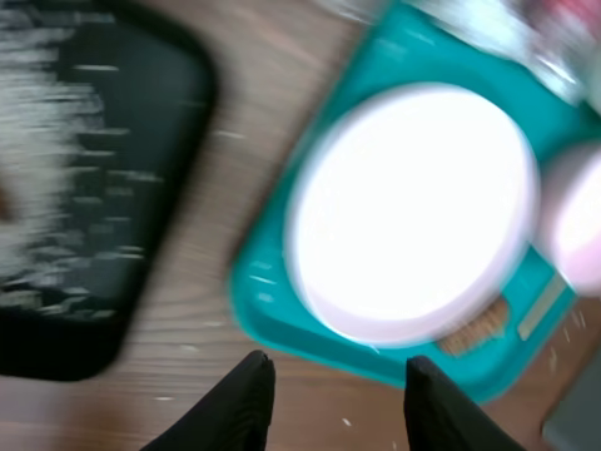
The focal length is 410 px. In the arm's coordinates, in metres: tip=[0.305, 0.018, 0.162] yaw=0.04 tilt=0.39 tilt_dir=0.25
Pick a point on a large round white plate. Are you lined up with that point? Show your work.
Large round white plate: pixel (410, 221)
Going straight down, the gripper lands at: (233, 184)
Error right in the image ≈ 0.121 m
Error up in the image ≈ -0.037 m
Image right, in the arm's axes = (cos(yaw), sin(yaw)) = (cos(0.04), sin(0.04)) = (0.999, 0.040)
Image up, in the arm's axes = (-sin(yaw), cos(yaw)) = (-0.040, 0.999)
Move = error right × image right + error up × image up = 0.121 × (0.999, 0.040) + (-0.037) × (-0.040, 0.999) = (0.122, -0.032) m
Target = tip + move = (0.305, 0.018) + (0.122, -0.032) = (0.427, -0.014) m
Distance to move = √(0.122² + (-0.032)²) = 0.126 m
Lined up (within 0.02 m)? 0.126 ≥ 0.02, so no
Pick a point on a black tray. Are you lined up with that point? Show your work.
Black tray: pixel (54, 342)
Going straight down, the gripper lands at: (233, 184)
Error right in the image ≈ -0.107 m
Error up in the image ≈ -0.078 m
Image right, in the arm's axes = (cos(yaw), sin(yaw)) = (cos(0.04), sin(0.04)) = (0.999, 0.040)
Image up, in the arm's axes = (-sin(yaw), cos(yaw)) = (-0.040, 0.999)
Move = error right × image right + error up × image up = -0.107 × (0.999, 0.040) + (-0.078) × (-0.040, 0.999) = (-0.104, -0.082) m
Target = tip + move = (0.305, 0.018) + (-0.104, -0.082) = (0.201, -0.064) m
Distance to move = √((-0.104)² + (-0.082)²) = 0.132 m
Lined up (within 0.02 m)? 0.132 ≥ 0.02, so no
